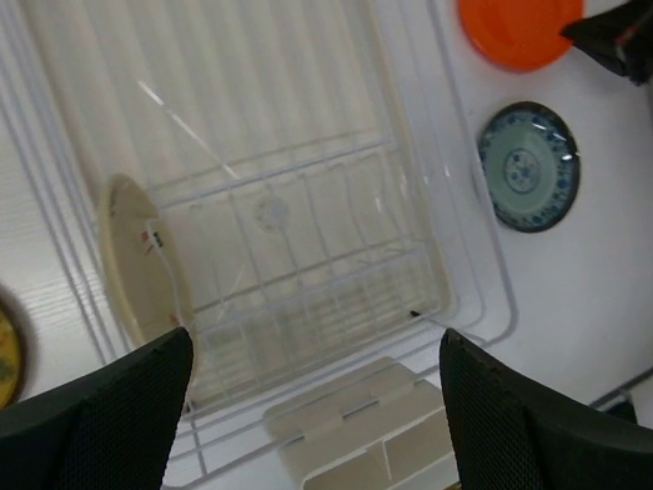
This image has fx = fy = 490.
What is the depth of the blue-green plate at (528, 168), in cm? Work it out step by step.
Actual size ≈ 14.7 cm
Edge pixels: (515, 104), (548, 227)
Apparent size = √((548 - 515)² + (227 - 104)²) = 127 px
Depth = focal length × actual size / apparent size = 490 × 14.7 / 127 = 56.7 cm
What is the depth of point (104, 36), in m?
0.40
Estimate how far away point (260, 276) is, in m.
0.45
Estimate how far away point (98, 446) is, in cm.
9.0
